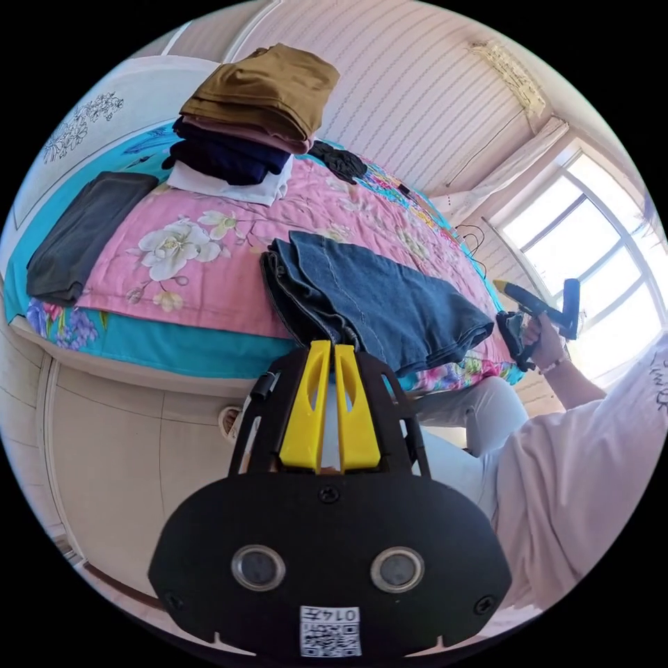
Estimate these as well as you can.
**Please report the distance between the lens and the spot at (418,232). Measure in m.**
0.714

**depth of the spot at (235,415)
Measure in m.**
0.590

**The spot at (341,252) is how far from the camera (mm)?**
308

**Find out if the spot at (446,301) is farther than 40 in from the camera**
No

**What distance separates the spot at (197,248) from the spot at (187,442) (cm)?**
64.9

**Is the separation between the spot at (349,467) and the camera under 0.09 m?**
Yes

